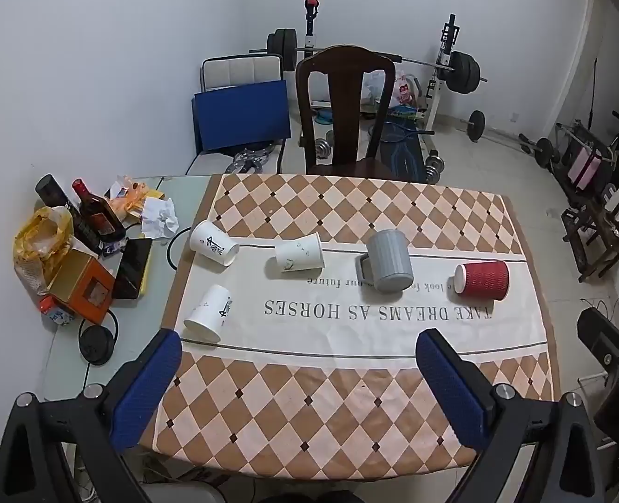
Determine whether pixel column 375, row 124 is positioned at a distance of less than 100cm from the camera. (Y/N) N
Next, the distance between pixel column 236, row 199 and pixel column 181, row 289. About 26.8cm, straight-line.
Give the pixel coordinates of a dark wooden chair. column 342, row 114
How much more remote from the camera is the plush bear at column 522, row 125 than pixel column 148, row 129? This image doesn't seem to have a plush bear in it.
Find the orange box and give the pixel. column 82, row 287
